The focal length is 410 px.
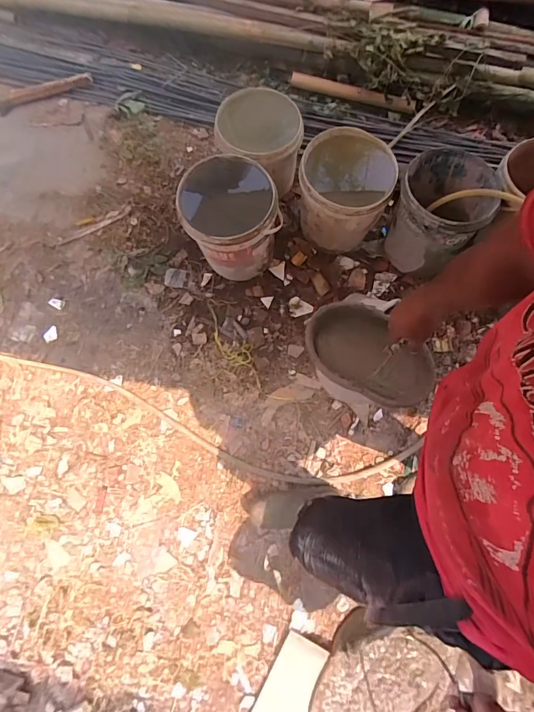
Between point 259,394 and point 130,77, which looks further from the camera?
point 130,77

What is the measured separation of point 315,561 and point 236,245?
0.854 m

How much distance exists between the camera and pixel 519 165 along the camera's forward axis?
132.5 centimetres

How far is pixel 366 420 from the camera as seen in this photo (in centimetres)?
139.2

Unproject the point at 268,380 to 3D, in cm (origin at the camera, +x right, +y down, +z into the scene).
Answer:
(1.3, 7.5, 145.3)

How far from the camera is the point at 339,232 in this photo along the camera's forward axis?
4.518 feet

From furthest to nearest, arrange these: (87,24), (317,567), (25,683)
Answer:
(87,24) → (25,683) → (317,567)

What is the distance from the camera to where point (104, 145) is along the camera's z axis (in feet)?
5.346

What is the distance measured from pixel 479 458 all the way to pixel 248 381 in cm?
112.7

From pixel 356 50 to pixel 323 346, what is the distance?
53.96 inches

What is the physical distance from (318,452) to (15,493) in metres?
0.949

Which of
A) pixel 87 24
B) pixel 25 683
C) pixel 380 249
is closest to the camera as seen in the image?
pixel 25 683

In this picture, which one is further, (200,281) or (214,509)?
(200,281)

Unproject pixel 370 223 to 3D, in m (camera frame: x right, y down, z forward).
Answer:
(0.368, -0.467, 1.366)

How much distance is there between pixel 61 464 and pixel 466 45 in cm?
218.0

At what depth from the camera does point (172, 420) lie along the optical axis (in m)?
1.430

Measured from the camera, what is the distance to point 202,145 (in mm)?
1644

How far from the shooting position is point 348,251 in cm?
154.8

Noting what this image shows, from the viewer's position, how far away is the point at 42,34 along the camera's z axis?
71.12 inches

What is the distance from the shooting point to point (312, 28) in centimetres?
157.2

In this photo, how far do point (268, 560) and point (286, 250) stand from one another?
41.14 inches

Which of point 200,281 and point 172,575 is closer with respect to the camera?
point 172,575

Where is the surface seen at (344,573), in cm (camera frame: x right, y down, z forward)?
(12.5, 32.8, 67.3)
